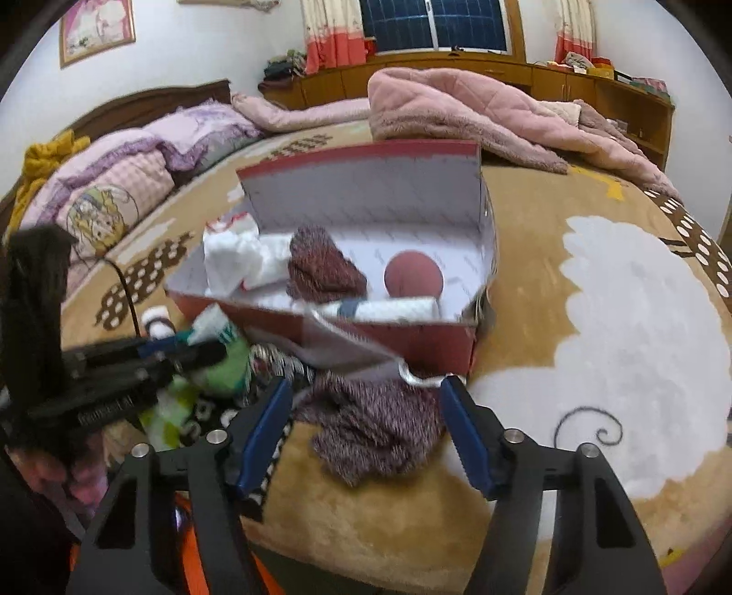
**Report the depth value at the maroon knit sock located at (375,425).
a: 11 cm b: 21 cm c: 38 cm**
a

**What distance is there between point (440,235) and the maroon knit sock located at (375,425)?
a: 30 cm b: 46 cm c: 20 cm d: 13 cm**
c

**When you look at this photo, can you tell me which of the two, point (435,436) or point (126,321), is positioned farther away from the camera that took it?
a: point (435,436) b: point (126,321)**
b

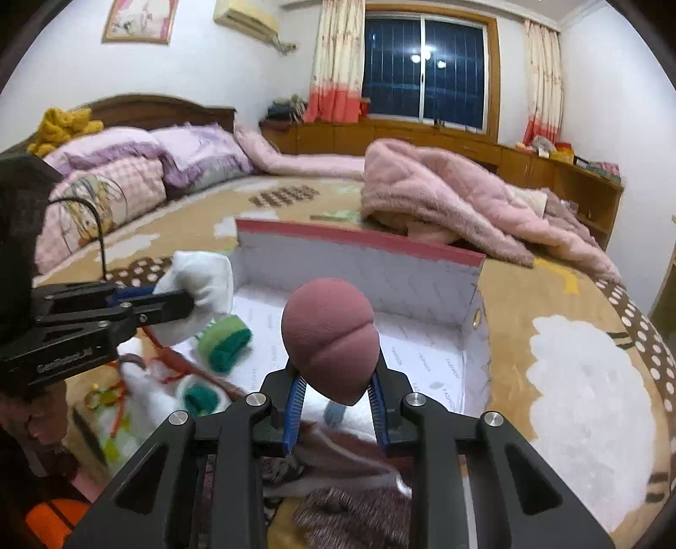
**Report the depth value at the dusty-pink makeup sponge located at (329,338).
a: 3 cm b: 9 cm c: 5 cm**
b

**What distance is there between the dusty-pink makeup sponge located at (329,338) and point (396,359)?
a: 16 cm b: 9 cm c: 28 cm d: 51 cm**
a

**When you look at this photo, can you tell me which of the two, point (396,359) or point (330,376), is positioned farther away from the camera that took it?
a: point (396,359) b: point (330,376)**
a

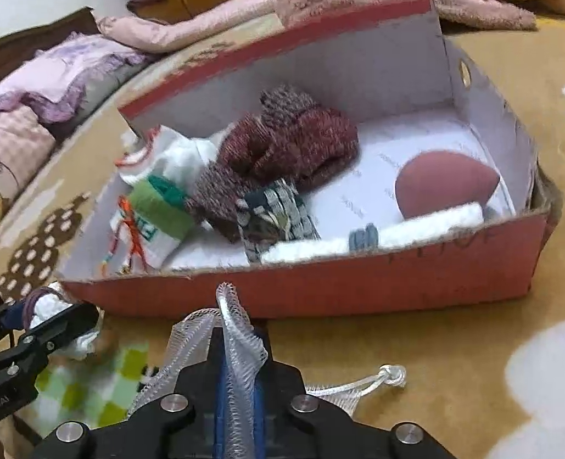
**Report the depth value at the white roll located at (406,231).
a: 13 cm b: 5 cm c: 3 cm d: 8 cm**
a

**What distance is there between the dark red teardrop-shaped sponge located at (445,184) and the white roll located at (406,231)?
a: 3 cm b: 2 cm c: 5 cm d: 1 cm**
a

**When you look at this photo, can you tell me which of the two, the dark red teardrop-shaped sponge located at (445,184) or point (205,96), is positioned farther away from the camera that took it?
a: the dark red teardrop-shaped sponge located at (445,184) b: point (205,96)**
b

